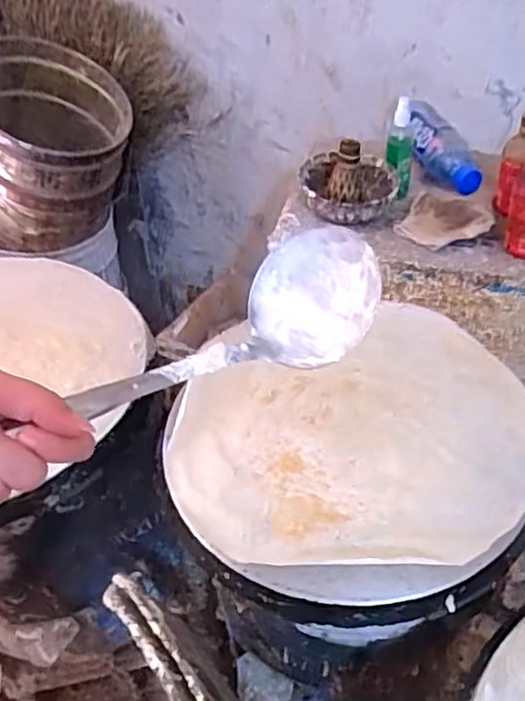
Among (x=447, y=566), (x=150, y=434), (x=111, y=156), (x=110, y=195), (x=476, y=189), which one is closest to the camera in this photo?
(x=447, y=566)

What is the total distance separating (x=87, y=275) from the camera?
2.898 ft

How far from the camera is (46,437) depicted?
33.2cm

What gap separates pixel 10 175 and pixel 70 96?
0.30 meters

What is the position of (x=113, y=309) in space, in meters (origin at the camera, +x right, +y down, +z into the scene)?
(-0.182, -0.043, 0.839)

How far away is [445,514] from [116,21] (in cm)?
135.0

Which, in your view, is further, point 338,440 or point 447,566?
point 338,440

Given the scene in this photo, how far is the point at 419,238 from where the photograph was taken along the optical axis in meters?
0.92

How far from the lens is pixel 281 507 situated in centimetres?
58.2

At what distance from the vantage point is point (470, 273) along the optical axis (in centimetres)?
87.0

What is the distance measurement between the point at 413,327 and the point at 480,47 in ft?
2.70

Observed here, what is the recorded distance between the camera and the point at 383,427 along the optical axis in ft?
2.09

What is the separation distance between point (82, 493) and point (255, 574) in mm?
223

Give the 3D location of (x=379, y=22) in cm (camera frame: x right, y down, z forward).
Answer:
(24.0, -62.9, 134.6)

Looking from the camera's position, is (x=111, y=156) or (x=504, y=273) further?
(x=111, y=156)

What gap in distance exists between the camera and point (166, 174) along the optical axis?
1.74 metres

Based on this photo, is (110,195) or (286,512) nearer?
(286,512)

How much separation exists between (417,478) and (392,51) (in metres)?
1.06

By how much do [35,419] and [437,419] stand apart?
439mm

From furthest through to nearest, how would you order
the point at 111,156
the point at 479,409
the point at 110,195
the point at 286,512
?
the point at 110,195 > the point at 111,156 > the point at 479,409 > the point at 286,512

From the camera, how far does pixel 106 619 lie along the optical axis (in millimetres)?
865

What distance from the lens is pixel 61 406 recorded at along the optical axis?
0.34 m

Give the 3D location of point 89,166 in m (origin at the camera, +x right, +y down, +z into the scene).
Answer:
(-0.320, -0.335, 1.330)
